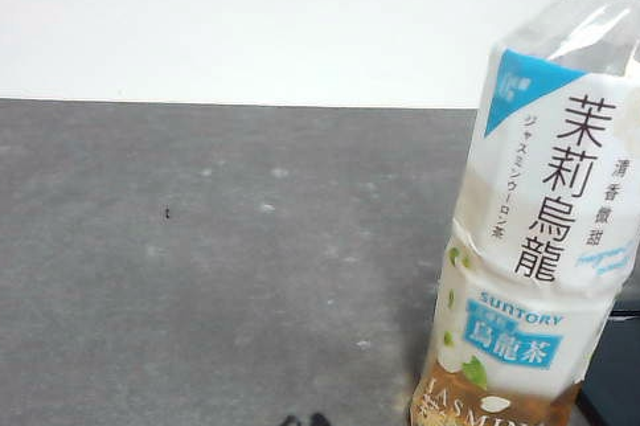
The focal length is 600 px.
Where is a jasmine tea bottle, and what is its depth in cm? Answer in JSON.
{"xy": [541, 236], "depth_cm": 19.5}
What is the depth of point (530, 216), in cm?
19.4
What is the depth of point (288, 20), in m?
0.646
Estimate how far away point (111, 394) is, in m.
0.290
